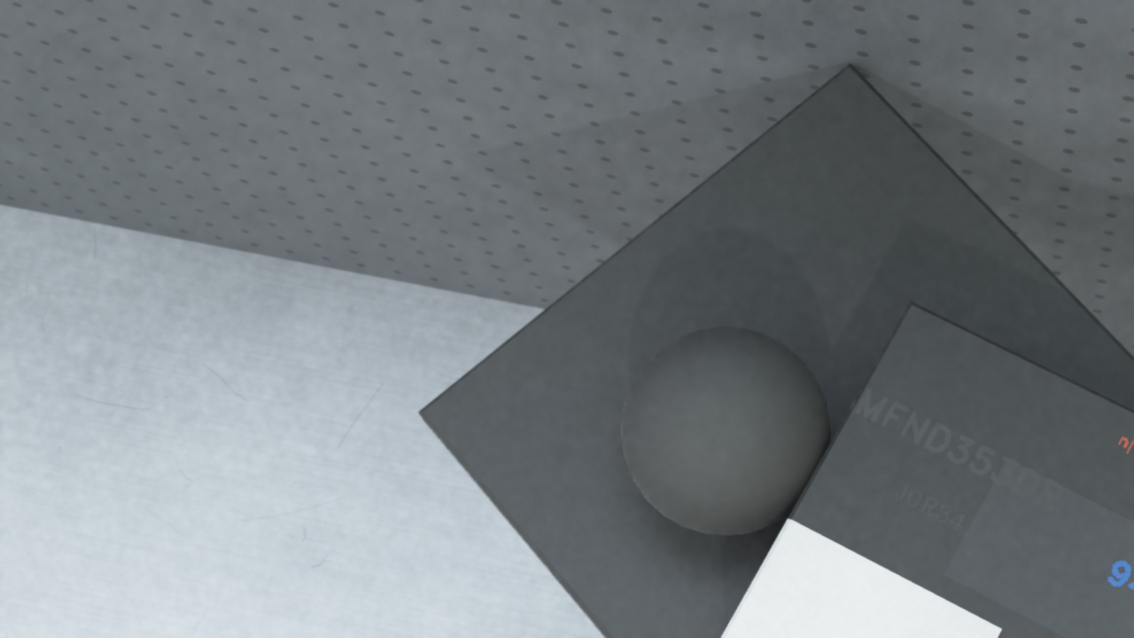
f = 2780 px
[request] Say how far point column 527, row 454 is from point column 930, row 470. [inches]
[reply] 3.4 in.
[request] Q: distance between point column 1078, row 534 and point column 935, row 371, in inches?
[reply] 1.6 in.
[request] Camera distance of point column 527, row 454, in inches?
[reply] 21.8 in.
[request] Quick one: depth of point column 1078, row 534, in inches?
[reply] 19.9 in.
